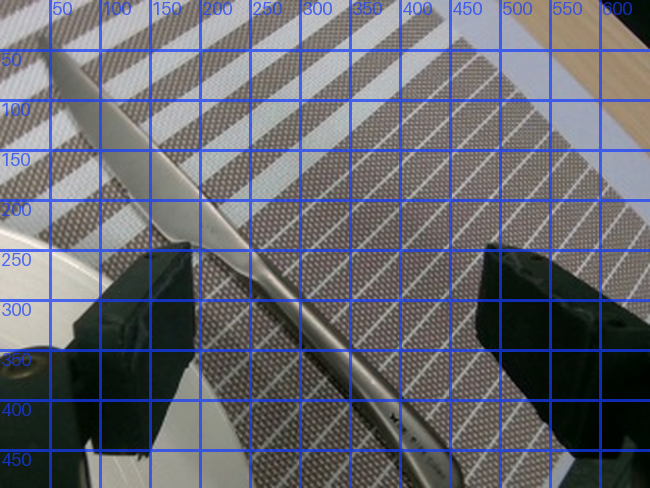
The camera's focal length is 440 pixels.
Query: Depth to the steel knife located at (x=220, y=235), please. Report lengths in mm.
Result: 162 mm
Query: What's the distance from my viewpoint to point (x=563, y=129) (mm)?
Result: 220 mm
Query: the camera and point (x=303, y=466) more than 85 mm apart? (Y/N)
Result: Y
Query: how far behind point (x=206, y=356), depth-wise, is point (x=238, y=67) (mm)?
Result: 32 mm
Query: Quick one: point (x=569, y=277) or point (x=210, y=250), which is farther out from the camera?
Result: Point (x=210, y=250)
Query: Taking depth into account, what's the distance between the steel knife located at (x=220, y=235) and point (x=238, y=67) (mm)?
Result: 75 mm
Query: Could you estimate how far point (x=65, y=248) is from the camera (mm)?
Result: 149 mm
